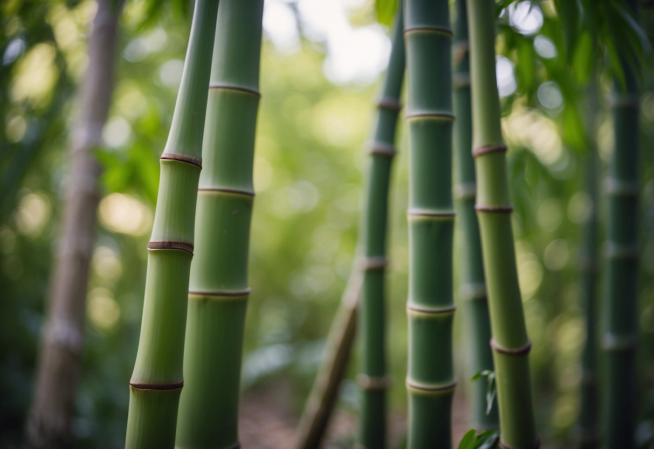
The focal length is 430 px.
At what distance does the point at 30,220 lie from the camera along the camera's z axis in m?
2.21

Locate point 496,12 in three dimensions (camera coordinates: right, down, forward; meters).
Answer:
(0.24, -0.30, 0.60)

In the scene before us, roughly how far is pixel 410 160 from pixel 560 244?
2057 mm

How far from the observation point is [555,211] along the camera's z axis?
86.4 inches

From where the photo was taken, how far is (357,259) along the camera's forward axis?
93cm

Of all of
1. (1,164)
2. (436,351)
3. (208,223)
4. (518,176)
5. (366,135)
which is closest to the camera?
(208,223)

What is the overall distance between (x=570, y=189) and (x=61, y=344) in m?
1.95

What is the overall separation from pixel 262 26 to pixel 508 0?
35cm

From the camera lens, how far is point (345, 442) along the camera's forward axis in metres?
1.57

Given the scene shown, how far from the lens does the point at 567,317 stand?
2328 mm

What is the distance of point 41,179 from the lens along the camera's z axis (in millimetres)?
1975

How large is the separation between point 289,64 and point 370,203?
210cm

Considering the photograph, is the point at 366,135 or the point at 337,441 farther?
the point at 366,135

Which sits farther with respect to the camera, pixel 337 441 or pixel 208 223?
pixel 337 441

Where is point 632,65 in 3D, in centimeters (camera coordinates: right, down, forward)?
(41, -22, 58)

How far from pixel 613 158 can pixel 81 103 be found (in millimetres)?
1289

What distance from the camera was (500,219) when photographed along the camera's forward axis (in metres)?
0.51

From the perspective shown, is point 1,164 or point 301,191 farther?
point 301,191

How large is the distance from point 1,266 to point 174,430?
2.04 meters

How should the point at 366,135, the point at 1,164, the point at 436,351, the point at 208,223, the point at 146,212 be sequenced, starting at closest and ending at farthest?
1. the point at 208,223
2. the point at 436,351
3. the point at 1,164
4. the point at 146,212
5. the point at 366,135

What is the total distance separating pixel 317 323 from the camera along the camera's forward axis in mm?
3012

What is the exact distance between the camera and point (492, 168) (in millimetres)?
518

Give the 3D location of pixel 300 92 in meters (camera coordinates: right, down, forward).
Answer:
(-0.17, -0.85, 2.74)
